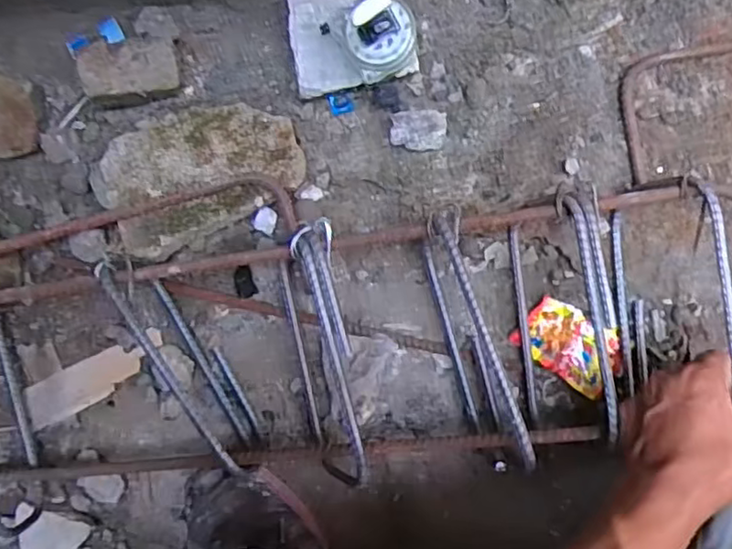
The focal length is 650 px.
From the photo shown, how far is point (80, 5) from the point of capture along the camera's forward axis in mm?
575

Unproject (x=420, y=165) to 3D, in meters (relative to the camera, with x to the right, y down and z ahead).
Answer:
(0.049, -0.098, 0.581)

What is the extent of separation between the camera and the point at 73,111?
23.56 inches

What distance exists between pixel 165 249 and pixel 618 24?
0.437 metres

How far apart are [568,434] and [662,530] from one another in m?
0.128

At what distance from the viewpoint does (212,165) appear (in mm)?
556

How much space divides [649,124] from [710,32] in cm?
9.4

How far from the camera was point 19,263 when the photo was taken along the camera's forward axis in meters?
0.601

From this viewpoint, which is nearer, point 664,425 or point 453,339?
point 664,425

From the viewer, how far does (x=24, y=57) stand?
1.940 feet

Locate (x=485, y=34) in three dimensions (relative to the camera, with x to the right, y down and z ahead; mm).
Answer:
(106, -213, 577)

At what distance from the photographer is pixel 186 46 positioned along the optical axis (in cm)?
58.9

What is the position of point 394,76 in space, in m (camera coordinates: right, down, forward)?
(0.025, -0.171, 0.561)

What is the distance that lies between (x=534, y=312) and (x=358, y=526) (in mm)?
248

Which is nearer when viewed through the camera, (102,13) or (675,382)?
(675,382)

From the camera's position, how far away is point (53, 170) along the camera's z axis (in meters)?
0.599

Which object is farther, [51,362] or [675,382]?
[51,362]

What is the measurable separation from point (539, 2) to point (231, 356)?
16.33 inches

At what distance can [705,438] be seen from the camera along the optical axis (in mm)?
408

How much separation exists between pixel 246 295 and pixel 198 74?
206 mm

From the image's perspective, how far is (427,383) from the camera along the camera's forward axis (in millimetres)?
585
